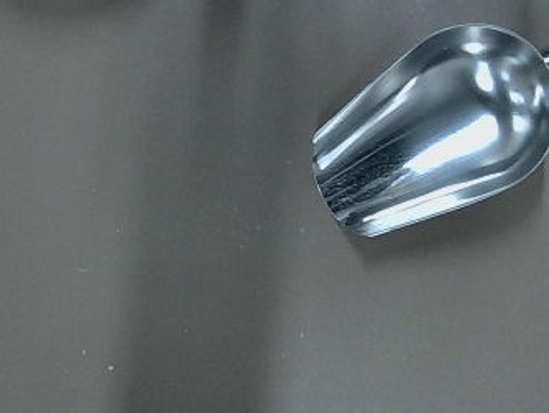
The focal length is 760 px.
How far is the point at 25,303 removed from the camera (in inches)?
18.94

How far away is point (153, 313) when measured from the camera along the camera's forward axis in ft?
1.543

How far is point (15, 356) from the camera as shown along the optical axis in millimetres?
478

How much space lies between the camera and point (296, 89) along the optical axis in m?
0.474

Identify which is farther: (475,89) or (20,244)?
(20,244)

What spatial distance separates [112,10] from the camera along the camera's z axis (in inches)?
19.48

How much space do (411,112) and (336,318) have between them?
13.0 cm

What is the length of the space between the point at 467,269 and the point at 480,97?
10.2 centimetres

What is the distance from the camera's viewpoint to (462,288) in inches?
17.65

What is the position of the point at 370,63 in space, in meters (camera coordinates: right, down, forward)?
(0.060, -0.089, 0.470)

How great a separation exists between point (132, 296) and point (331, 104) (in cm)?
17.1

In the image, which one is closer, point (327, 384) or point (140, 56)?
point (327, 384)

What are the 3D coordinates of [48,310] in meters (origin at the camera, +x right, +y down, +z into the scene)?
(-0.139, 0.064, 0.479)

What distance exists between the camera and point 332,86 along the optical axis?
0.472 metres

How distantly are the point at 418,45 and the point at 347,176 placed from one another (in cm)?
8.6

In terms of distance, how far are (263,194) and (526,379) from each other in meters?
0.190

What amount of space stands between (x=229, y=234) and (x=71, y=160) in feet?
0.367

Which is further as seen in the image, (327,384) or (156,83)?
(156,83)

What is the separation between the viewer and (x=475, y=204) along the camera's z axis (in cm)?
45.3

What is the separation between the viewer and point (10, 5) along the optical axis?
504 millimetres

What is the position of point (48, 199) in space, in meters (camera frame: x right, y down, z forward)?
(-0.142, -0.004, 0.486)
